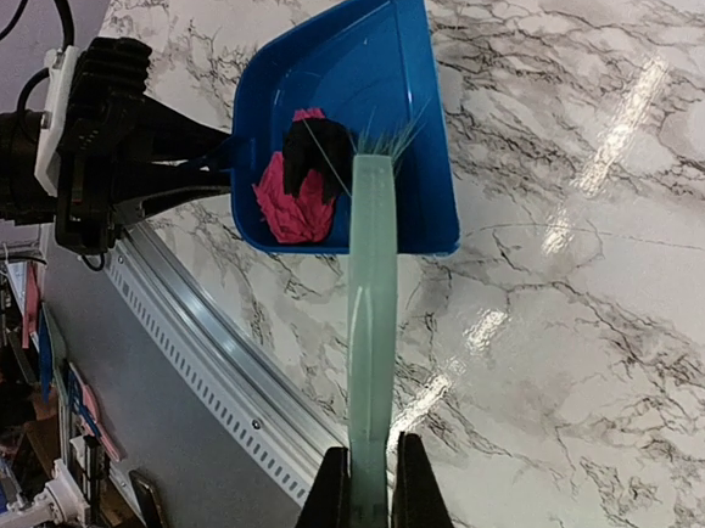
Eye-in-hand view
> From where this photo was taken, how far away is the mint-green brush located at (370, 327)?
A. 1.1 inches
B. 3.2 inches
C. 1.9 inches
B
> What's the depth to the spot at pixel (544, 297)?
A. 36.9 inches
B. 72.9 inches
C. 9.5 inches
D. 18.7 inches
C
> Which one is farther, camera-wise: the spot at pixel (211, 360) or the dustpan located at (374, 72)?
A. the dustpan located at (374, 72)
B. the spot at pixel (211, 360)
B
> What depth does the camera see the spot at pixel (389, 284) at?
A. 3.3 inches
B. 4.8 inches
A
> The spot at pixel (168, 286) — depth?
A. 17.2 inches
B. 26.4 inches
A
